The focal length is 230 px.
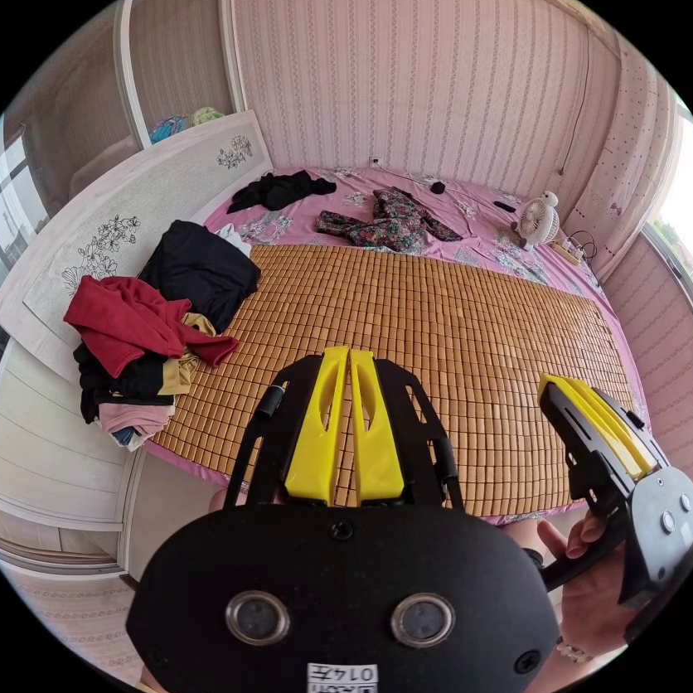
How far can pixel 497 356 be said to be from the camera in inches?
26.02

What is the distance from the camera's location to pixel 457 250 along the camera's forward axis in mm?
959

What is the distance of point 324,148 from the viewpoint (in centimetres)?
153.1

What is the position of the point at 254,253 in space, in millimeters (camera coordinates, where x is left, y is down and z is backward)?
(420, -422, -967)

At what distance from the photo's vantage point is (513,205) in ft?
4.371

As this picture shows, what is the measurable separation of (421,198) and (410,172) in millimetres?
601

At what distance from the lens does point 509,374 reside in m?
0.625

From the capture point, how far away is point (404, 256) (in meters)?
0.925

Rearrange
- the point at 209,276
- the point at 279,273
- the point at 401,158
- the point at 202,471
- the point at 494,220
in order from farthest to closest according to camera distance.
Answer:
the point at 401,158
the point at 494,220
the point at 279,273
the point at 209,276
the point at 202,471

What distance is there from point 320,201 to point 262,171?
2.864 feet

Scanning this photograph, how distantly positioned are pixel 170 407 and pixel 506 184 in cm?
262.0

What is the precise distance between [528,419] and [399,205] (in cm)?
108.4

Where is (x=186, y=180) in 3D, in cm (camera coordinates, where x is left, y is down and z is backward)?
(88.1, -91.1, -91.2)

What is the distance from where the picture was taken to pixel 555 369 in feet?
2.047

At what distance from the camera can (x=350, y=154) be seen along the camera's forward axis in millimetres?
1555

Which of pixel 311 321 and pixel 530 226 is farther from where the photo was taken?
pixel 530 226

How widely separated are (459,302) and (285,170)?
6.081 feet

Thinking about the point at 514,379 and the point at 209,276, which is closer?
the point at 514,379

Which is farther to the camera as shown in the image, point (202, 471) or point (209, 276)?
point (209, 276)

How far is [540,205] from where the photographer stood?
85.6cm

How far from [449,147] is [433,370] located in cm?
185.0

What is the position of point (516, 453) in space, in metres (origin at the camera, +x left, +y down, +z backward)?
(-0.462, 0.293, -0.498)

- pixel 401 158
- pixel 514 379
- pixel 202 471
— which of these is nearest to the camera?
pixel 202 471
